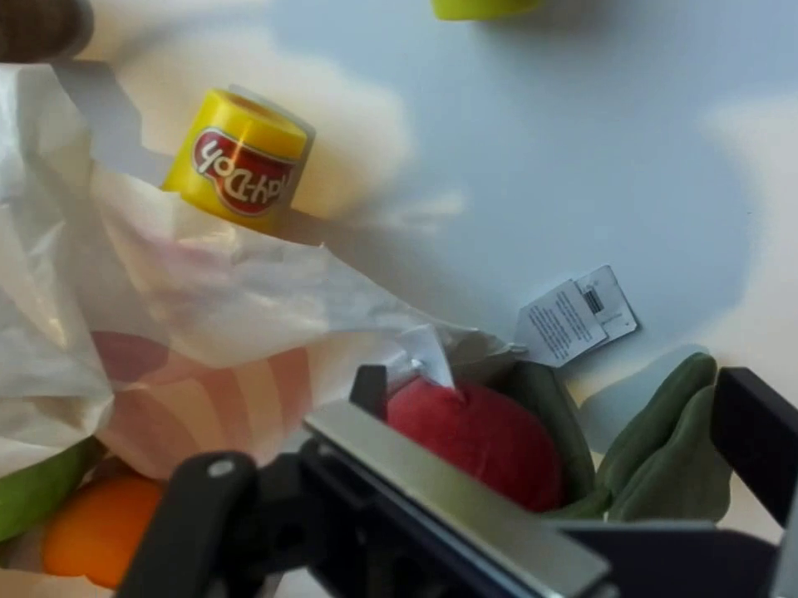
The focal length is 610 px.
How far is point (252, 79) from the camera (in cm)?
24.0
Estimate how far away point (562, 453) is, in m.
0.26
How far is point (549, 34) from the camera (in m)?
0.22
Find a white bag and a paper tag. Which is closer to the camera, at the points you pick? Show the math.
White bag: pixel (89, 293), depth ≈ 22.3 cm
Paper tag: pixel (558, 326), depth ≈ 26.9 cm
Depths: 22.3 < 26.9
Closer: white bag
